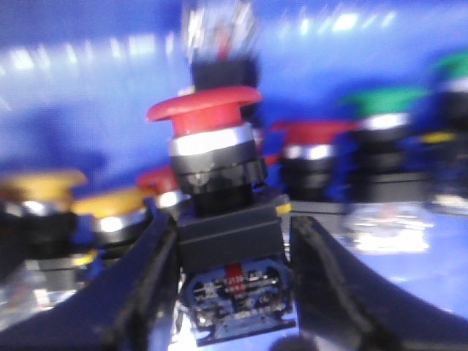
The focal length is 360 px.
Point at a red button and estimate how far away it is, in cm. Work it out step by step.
Position in the image: (207, 110)
Endpoints: (201, 91), (208, 130)
Span in the image = sqrt((208 - 201)^2 + (130 - 91)^2) = 40 px
True span ≈ 1.2 cm
Distance from the camera = focal length * true span / span in the image = 360 * 1.2 / 40 = 10.8 cm
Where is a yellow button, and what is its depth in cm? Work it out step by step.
Position in the image: (122, 201)
Endpoints: (76, 212), (147, 195)
Span in the image = sqrt((147 - 76)^2 + (212 - 195)^2) = 73 px
True span ≈ 3.3 cm
Distance from the camera = focal length * true span / span in the image = 360 * 3.3 / 73 = 16.3 cm
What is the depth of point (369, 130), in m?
0.171
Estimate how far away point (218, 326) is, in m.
0.114
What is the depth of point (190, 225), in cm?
10.7
